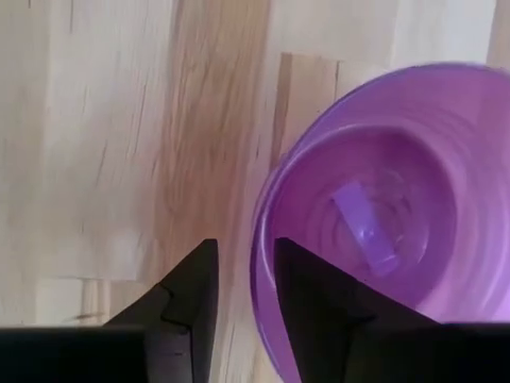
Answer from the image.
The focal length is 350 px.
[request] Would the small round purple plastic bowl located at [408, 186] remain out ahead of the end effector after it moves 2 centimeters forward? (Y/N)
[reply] Y
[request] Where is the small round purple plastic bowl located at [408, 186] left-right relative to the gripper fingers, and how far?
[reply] right 7.2 centimeters
